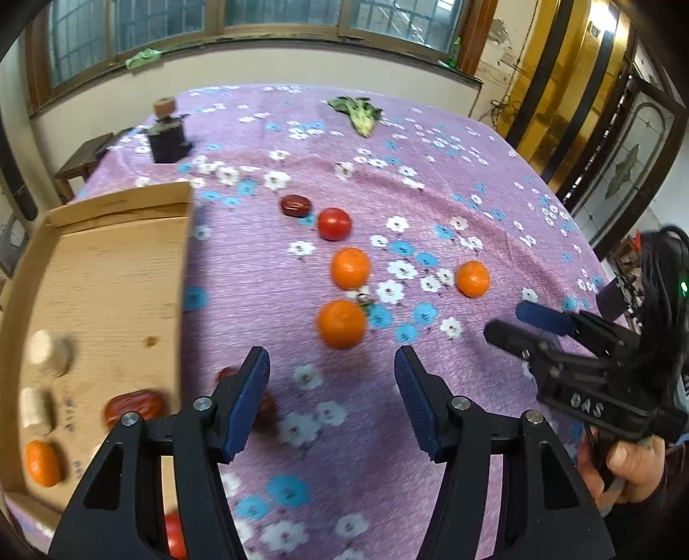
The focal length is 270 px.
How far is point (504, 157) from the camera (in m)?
0.480
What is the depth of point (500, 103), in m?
1.020
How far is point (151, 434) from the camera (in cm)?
6.1
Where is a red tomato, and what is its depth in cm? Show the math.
Location: (334, 223)
Endpoints: (316, 224), (352, 224)
Size in pixels = 352 − 316 = 36 px
Actual size ≈ 3.1 cm
Distance = focal length × actual size / size in pixels = 270 × 3.1 / 36 = 23.2 cm
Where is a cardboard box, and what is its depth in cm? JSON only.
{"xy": [108, 276], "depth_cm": 17.7}
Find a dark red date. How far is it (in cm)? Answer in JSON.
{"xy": [296, 206], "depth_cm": 24.3}
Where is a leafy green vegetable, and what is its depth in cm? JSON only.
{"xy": [358, 113], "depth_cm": 40.2}
